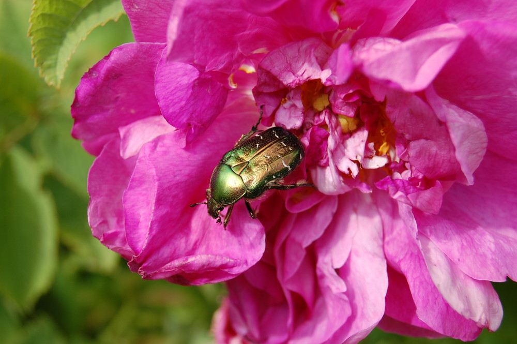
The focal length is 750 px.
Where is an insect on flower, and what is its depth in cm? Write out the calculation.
Position in the image: (253, 169)
Opposite edges: (190, 206), (294, 135)
Span in the image = √((294 − 190)² + (206 − 135)²) = 126 px
Real span ≈ 2.1 cm
Depth = focal length × real span / span in the image = 750 × 2.1 / 126 = 12.5 cm
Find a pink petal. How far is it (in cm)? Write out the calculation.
Position in the image: (182, 224)
Opposite edges: (178, 131), (192, 283)
Span in the image = √((192 − 178)² + (283 − 131)²) = 153 px
Real span ≈ 2.5 cm
Depth = focal length × real span / span in the image = 750 × 2.5 / 153 = 12.3 cm
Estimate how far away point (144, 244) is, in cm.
11.8
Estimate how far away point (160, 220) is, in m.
0.119
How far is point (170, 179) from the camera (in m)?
0.120
